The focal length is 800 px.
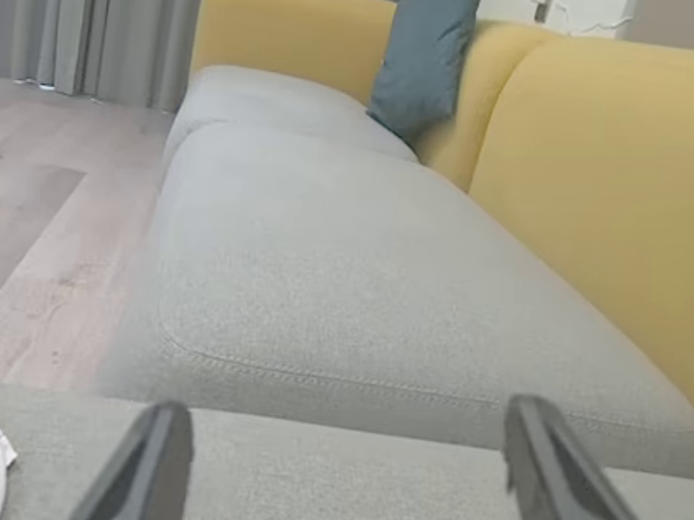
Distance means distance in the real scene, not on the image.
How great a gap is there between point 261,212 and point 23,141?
185.4 cm

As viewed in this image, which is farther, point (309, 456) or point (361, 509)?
point (309, 456)

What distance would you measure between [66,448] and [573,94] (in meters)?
1.14

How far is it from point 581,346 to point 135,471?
2.493ft

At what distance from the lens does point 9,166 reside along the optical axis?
7.360 feet

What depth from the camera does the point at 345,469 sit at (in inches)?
17.18

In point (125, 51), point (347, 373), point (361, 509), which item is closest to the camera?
point (361, 509)

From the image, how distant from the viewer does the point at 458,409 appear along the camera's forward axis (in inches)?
26.26

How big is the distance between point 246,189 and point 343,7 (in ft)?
6.19

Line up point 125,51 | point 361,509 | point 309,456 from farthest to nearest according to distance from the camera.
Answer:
point 125,51, point 309,456, point 361,509

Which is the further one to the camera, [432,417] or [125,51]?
[125,51]

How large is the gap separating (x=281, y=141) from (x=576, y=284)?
22.77 inches

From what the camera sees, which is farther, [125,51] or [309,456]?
[125,51]

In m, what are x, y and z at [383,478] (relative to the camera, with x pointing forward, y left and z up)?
(0.437, -0.020, -0.122)

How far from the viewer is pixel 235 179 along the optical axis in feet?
3.63

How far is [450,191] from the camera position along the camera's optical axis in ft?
4.93

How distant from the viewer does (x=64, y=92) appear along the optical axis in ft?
11.67

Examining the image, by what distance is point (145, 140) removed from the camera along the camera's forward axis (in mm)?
3037

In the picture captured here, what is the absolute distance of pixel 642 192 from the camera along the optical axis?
1.06 m

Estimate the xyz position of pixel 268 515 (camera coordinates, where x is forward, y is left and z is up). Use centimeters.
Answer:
(37.2, 3.8, -12.2)

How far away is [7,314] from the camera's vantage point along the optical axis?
136.6 cm

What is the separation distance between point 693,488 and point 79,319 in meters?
1.14

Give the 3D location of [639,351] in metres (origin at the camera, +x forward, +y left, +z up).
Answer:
(0.896, -0.327, -0.104)
